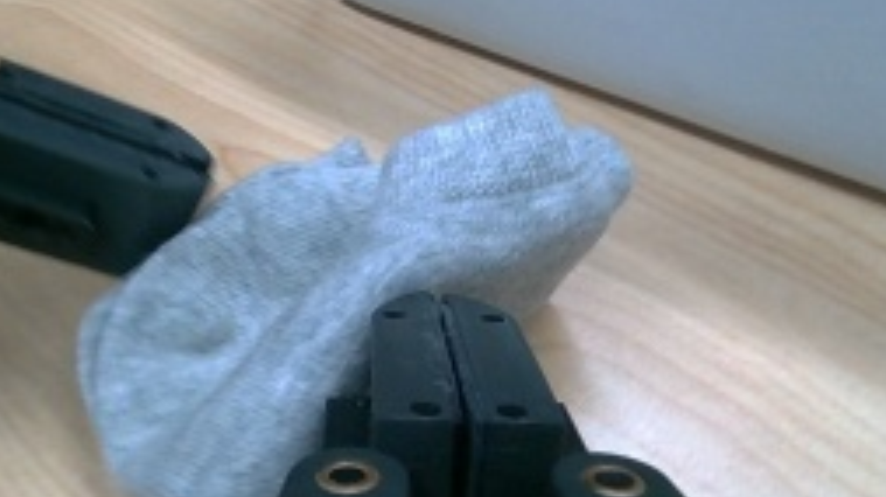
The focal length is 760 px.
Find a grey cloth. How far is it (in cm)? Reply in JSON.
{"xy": [222, 341], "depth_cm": 11.0}
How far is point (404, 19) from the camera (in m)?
0.215
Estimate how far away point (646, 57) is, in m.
0.169
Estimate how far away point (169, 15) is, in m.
0.238
